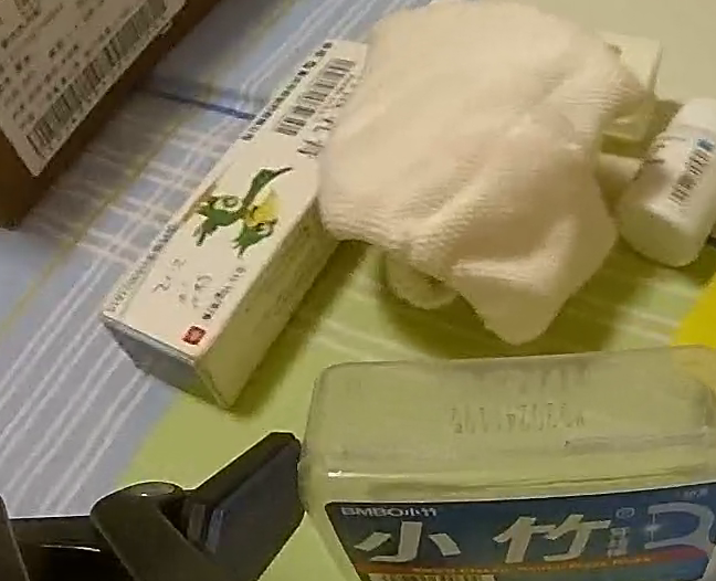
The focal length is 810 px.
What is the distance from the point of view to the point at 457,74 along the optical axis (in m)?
0.207

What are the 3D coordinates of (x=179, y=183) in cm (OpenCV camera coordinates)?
(-6.4, -3.7, 29.1)

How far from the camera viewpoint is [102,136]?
317 mm

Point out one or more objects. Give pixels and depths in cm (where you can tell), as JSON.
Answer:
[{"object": "long carton", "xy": [233, 249], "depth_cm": 22.9}, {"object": "clear plastic case", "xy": [526, 458]}]

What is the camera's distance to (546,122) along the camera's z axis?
19.2 centimetres

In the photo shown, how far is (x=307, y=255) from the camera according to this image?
24.0cm

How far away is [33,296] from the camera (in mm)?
270

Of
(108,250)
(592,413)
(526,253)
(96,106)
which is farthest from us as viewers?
(96,106)

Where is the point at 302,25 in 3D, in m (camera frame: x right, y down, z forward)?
(-0.026, -0.109, 0.334)

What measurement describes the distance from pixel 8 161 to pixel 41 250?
3.4 cm

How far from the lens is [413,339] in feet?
0.759

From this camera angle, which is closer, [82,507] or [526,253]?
[526,253]

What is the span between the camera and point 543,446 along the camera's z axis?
12.2 cm

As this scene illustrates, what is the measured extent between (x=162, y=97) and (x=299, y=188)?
0.117m

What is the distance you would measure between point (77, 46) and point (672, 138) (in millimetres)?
214

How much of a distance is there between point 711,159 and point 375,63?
10.0 cm

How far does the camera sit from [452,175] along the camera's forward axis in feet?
0.626

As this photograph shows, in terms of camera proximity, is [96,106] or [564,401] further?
[96,106]
